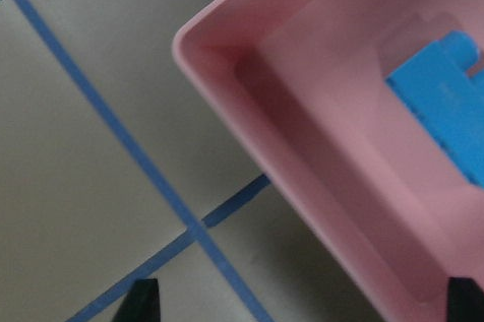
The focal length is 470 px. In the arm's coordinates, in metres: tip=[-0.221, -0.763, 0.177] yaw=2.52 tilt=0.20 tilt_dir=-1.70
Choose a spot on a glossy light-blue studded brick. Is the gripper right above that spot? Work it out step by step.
Glossy light-blue studded brick: pixel (455, 105)
Spot straight below the gripper: (313, 209)
Error right in the image ≈ 0.091 m
Error up in the image ≈ 0.069 m
Image right, in the arm's axes = (cos(yaw), sin(yaw)) = (cos(2.52), sin(2.52)) = (-0.813, 0.582)
Image up, in the arm's axes = (-sin(yaw), cos(yaw)) = (-0.582, -0.813)
Move = error right · image right + error up · image up = 0.091 · (-0.813, 0.582) + 0.069 · (-0.582, -0.813) = (-0.114, -0.003) m
New position = tip + move = (-0.221, -0.763) + (-0.114, -0.003) = (-0.335, -0.766) m
Distance to move = √((-0.114)² + (-0.003)²) = 0.114 m
Lined up (within 0.02 m)? 0.114 ≥ 0.02, so no
